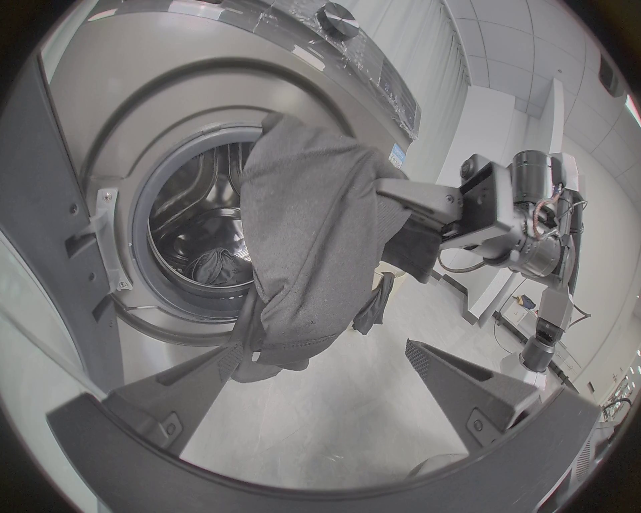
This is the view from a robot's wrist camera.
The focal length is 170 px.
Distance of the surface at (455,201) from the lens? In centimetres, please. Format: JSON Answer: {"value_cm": 11.3}
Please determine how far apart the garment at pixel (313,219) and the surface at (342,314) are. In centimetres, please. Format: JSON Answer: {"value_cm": 7.0}
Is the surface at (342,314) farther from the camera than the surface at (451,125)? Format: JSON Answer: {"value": false}
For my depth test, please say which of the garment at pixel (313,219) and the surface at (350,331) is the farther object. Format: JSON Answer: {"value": "surface at (350,331)"}
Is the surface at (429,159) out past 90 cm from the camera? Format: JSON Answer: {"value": true}
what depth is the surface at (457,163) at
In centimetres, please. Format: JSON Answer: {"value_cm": 167.4}
